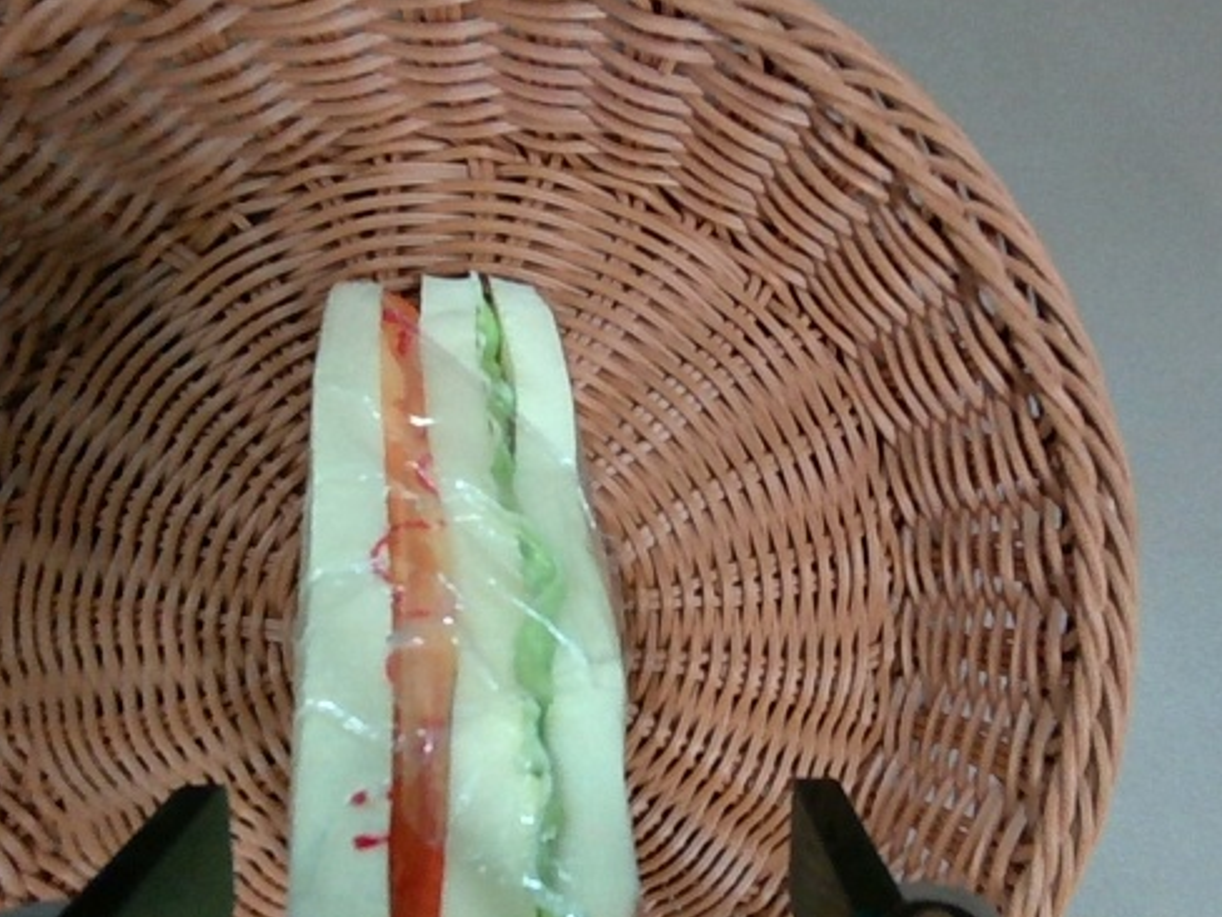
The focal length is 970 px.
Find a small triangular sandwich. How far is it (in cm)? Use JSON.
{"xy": [469, 677], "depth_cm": 14.3}
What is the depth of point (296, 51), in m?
0.195
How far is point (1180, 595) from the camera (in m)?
0.263
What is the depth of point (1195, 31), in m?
0.247
